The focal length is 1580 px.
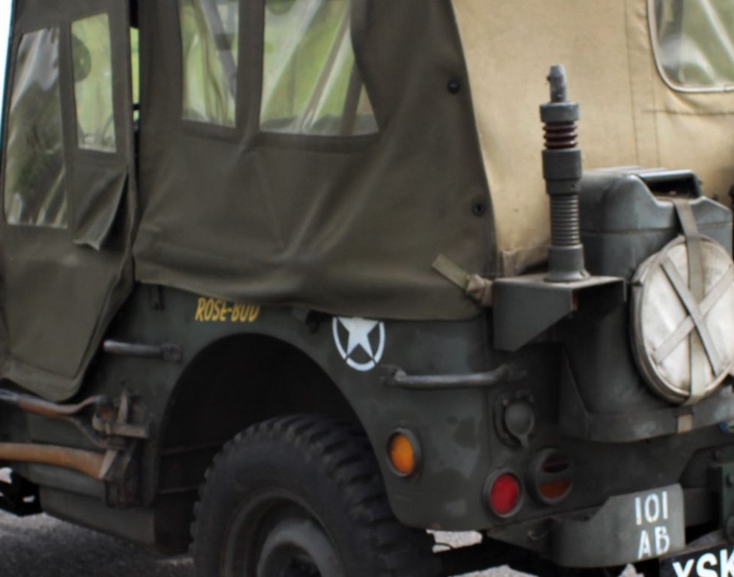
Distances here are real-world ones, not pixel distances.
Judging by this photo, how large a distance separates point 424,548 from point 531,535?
28 cm

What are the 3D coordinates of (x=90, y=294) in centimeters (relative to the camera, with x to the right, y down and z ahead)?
(-89, 2, 509)

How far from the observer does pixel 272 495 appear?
4.36m

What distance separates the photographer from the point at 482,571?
5.18m

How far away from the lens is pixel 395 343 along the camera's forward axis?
3.99 meters

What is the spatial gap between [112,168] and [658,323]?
1.91 metres

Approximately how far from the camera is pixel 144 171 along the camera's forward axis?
477 centimetres

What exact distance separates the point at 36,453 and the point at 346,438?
1.61 metres

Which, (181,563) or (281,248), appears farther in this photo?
(181,563)

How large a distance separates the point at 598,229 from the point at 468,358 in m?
0.44

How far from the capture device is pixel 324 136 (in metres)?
4.17

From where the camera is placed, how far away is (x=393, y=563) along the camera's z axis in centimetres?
406

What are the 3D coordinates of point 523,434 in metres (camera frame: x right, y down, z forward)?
(0.39, 0.36, 3.91)

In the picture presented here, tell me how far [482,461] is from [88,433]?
172 cm

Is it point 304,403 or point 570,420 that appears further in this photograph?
point 304,403

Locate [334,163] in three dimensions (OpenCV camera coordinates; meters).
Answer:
(-0.09, -0.33, 4.14)

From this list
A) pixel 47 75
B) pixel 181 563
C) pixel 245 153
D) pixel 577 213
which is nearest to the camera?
pixel 577 213

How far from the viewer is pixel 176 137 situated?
15.2 feet

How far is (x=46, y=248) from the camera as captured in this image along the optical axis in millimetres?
5351

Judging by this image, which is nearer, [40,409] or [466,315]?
[466,315]

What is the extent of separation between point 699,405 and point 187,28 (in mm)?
1815

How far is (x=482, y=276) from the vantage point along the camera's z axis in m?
3.83

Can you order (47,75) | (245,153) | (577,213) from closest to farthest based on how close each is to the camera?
(577,213) → (245,153) → (47,75)
